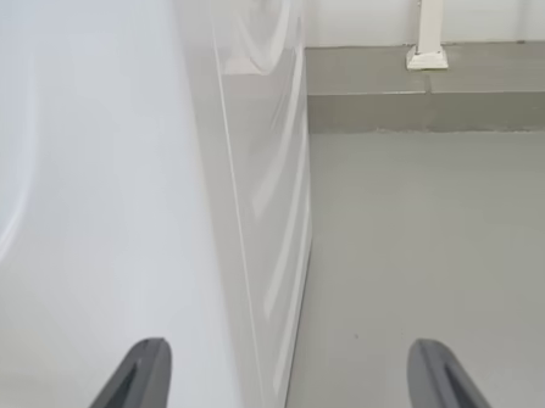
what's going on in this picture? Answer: two grey gripper fingertips are at the bottom edge, with a big glossy white object on the left and a plain grey floor leading to a low ledge on the right.
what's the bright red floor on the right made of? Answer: the floor on the right is actually grey, not red, and i can't tell for sure what it's made of.
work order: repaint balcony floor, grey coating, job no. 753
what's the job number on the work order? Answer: the job number is 753.
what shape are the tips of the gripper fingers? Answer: they're rounded at the ends.
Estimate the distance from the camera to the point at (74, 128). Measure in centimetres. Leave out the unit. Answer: 26.7
